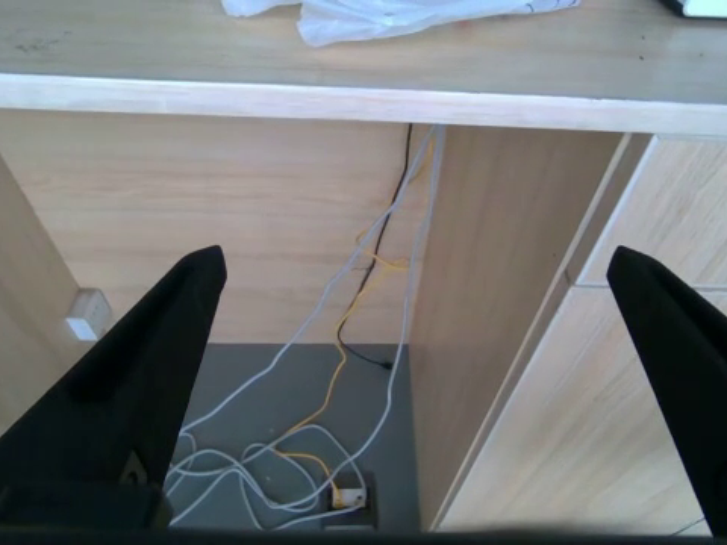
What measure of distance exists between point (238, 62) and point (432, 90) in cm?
10.1

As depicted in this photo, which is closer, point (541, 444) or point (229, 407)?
point (541, 444)

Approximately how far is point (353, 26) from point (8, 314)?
3.092 feet

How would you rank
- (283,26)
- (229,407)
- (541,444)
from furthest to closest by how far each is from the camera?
1. (229,407)
2. (541,444)
3. (283,26)

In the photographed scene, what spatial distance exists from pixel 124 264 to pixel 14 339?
0.818ft

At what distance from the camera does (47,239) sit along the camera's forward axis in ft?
3.369

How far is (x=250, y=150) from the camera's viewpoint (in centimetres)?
89.1

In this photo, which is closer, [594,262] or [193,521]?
[594,262]

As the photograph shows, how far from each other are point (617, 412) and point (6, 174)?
104.3cm

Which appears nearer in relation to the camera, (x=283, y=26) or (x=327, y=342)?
(x=283, y=26)

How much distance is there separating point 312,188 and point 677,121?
2.427ft

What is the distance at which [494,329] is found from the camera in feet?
1.762

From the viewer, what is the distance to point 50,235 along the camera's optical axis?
3.402ft

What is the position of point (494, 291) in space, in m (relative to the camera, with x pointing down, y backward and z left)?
(0.022, -0.544, -0.145)

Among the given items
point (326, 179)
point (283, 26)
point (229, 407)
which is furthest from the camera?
point (229, 407)

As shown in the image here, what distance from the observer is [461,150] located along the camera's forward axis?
71.7 centimetres

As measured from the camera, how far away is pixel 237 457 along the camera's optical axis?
1.120m

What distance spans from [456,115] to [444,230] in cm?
58.9

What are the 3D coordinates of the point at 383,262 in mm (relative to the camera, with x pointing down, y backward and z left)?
(-19, -1078, -44)

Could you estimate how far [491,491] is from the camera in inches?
27.71

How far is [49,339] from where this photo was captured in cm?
103.8

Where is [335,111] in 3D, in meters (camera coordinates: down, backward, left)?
(-0.079, -0.247, 0.014)

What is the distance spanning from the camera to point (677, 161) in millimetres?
279
